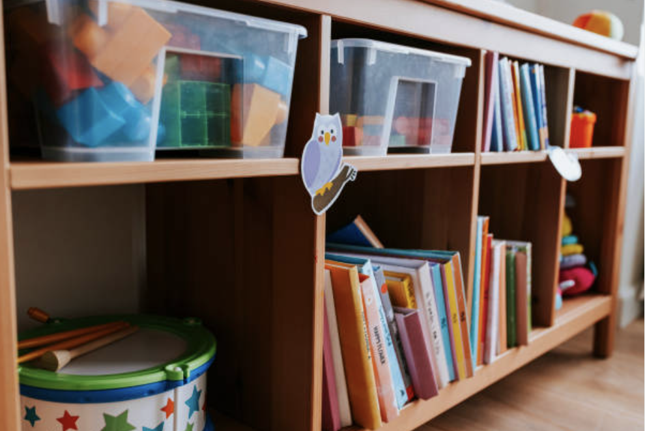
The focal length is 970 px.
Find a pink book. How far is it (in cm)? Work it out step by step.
Position in the image: (378, 351)
Edges: (363, 274), (391, 420)
Span in the image = sqrt((391 - 363)^2 + (420 - 274)^2) = 149 px
Physical span ≈ 25.8 cm
Depth = focal length * physical span / span in the image = 970 * 25.8 / 149 = 168.0 cm
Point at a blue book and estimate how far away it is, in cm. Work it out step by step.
Position in the image: (384, 327)
Edges: (353, 256), (406, 401)
Span in the image = sqrt((406 - 353)^2 + (401 - 256)^2) = 154 px
Physical span ≈ 27.7 cm
Depth = focal length * physical span / span in the image = 970 * 27.7 / 154 = 174.5 cm
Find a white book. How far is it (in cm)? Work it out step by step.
Position in the image: (336, 353)
Edges: (326, 269), (346, 426)
Span in the image = sqrt((346 - 326)^2 + (426 - 269)^2) = 158 px
Physical span ≈ 27.0 cm
Depth = focal length * physical span / span in the image = 970 * 27.0 / 158 = 165.8 cm
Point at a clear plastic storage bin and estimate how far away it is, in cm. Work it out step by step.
Position in the image: (395, 96)
Edges: (331, 81), (456, 112)
Span in the image = sqrt((456 - 331)^2 + (112 - 81)^2) = 129 px
Physical span ≈ 22.0 cm
Depth = focal length * physical span / span in the image = 970 * 22.0 / 129 = 165.4 cm
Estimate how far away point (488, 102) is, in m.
1.881
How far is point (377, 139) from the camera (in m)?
1.642
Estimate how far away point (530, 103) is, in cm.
201.6
